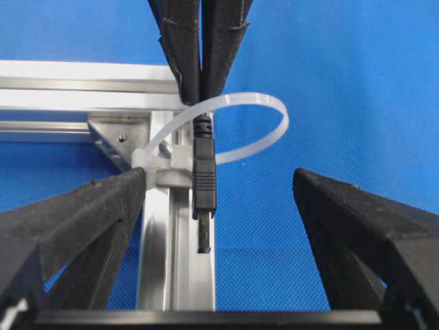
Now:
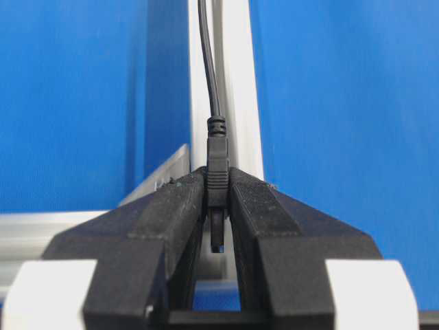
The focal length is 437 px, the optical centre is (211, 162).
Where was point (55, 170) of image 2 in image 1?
out of view
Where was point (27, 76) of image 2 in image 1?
out of view
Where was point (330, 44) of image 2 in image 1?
out of view
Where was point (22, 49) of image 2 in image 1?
out of view
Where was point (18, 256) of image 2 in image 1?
out of view
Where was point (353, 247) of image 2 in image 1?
on the gripper
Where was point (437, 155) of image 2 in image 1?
out of view
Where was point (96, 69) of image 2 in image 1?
out of view
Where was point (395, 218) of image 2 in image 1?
out of view
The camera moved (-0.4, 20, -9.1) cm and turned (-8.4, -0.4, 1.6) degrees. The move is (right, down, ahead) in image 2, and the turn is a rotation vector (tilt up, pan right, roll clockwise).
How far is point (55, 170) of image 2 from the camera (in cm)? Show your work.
Match in image 1: out of view, so can't triangulate
Depth ≈ 21.0 cm
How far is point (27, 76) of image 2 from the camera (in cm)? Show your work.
Match in image 1: out of view, so can't triangulate
Depth ≈ 22.9 cm
